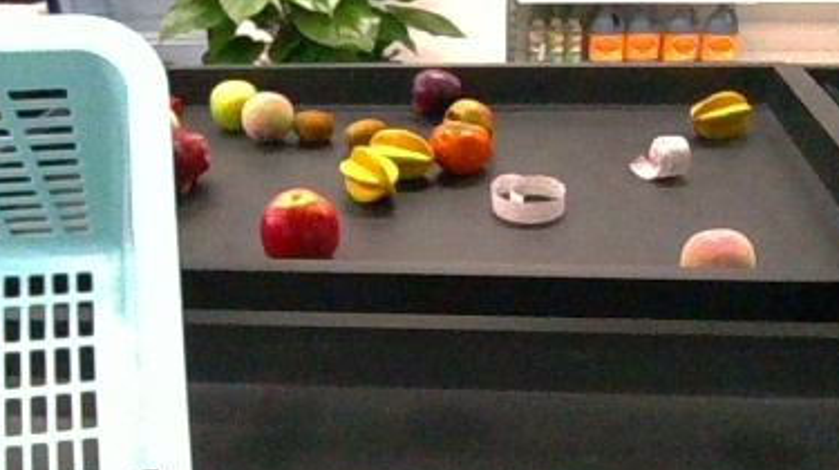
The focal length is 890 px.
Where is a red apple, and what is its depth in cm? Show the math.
Pixel: (298, 222)
Edges: (260, 223), (338, 223)
Span in pixels = 338 - 260 = 78 px
Actual span ≈ 9.0 cm
Distance = focal length · actual span / span in pixels = 890 · 9.0 / 78 = 102.7 cm
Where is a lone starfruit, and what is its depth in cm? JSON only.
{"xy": [726, 115], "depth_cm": 129.7}
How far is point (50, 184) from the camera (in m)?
0.452
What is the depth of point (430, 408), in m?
0.812
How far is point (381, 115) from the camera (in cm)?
147.6
